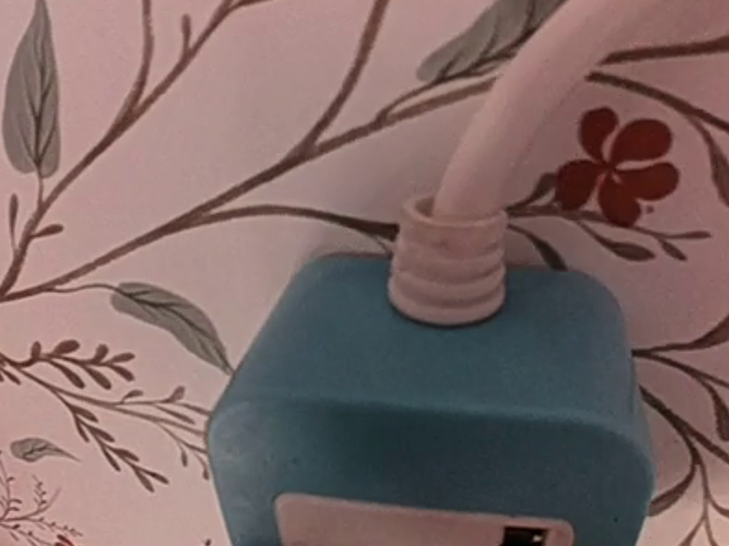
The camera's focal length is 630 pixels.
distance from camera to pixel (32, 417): 5.1 inches
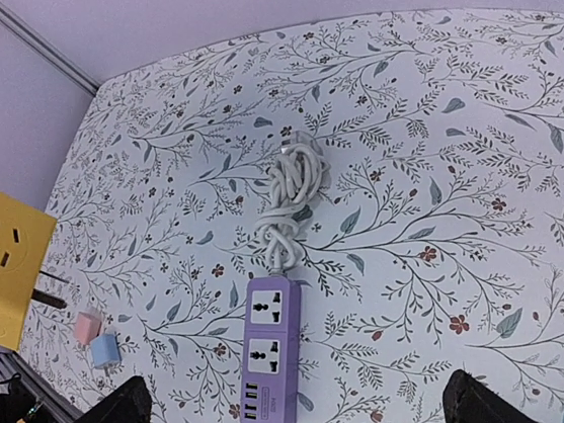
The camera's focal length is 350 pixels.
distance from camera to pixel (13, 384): 19.7 inches
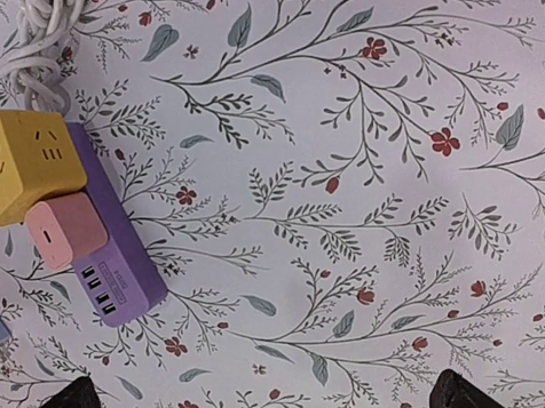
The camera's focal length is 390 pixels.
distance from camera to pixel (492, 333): 9.7 inches
